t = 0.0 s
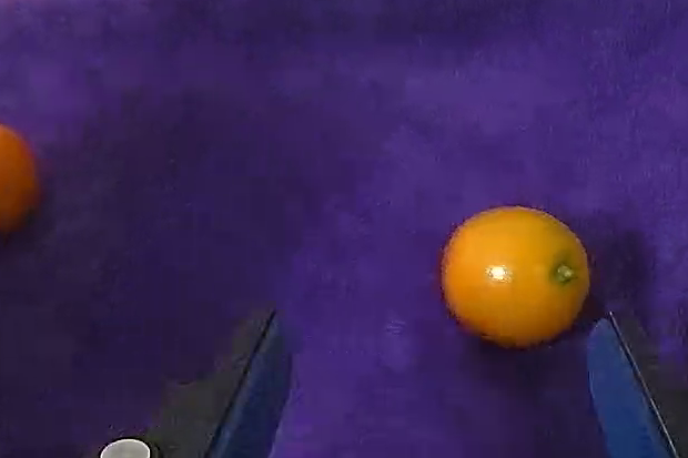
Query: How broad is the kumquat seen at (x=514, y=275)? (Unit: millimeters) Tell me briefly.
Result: I'd put it at 34 millimetres.
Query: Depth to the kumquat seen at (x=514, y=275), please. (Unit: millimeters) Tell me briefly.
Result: It's roughly 149 millimetres from the lens.
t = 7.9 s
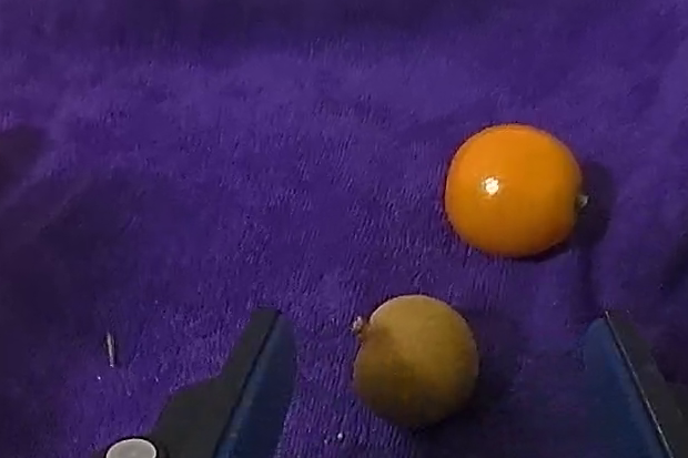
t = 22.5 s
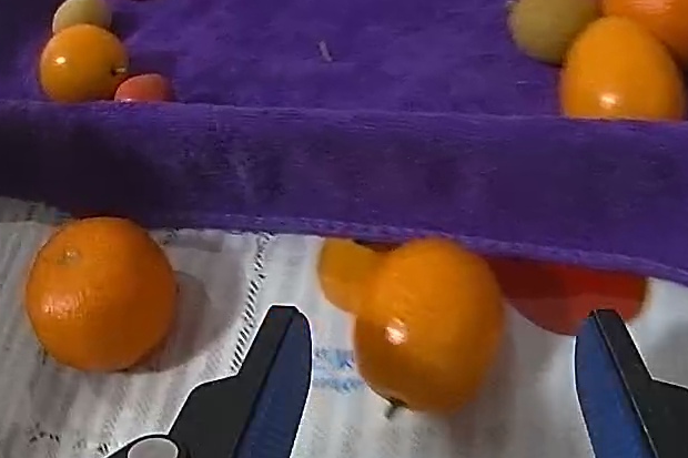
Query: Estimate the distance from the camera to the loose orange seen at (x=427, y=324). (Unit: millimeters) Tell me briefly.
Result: About 128 millimetres from the camera.
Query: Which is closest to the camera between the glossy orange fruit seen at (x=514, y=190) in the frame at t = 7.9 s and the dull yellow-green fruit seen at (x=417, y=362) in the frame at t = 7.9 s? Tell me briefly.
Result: The dull yellow-green fruit, I think.
